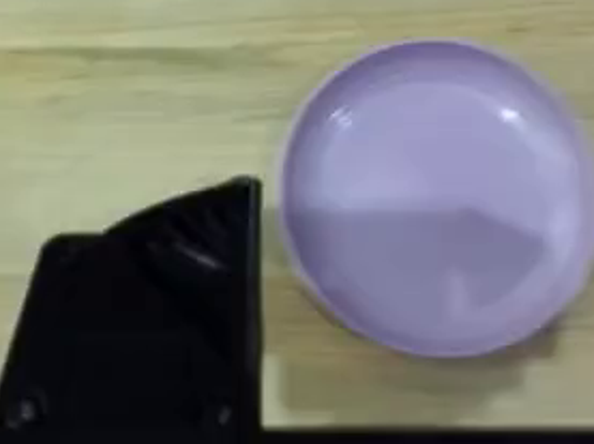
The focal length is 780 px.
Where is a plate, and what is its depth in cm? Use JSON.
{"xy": [440, 168], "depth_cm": 44.9}
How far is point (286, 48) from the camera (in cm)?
47.2
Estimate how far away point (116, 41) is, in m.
0.479
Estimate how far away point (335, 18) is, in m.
0.474
